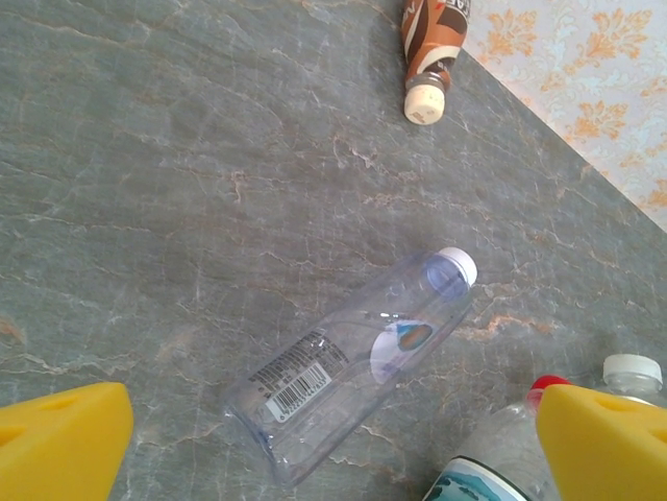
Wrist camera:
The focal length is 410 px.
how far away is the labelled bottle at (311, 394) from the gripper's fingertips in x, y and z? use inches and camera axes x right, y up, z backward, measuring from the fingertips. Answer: (-0.4, -1.1, -3.5)
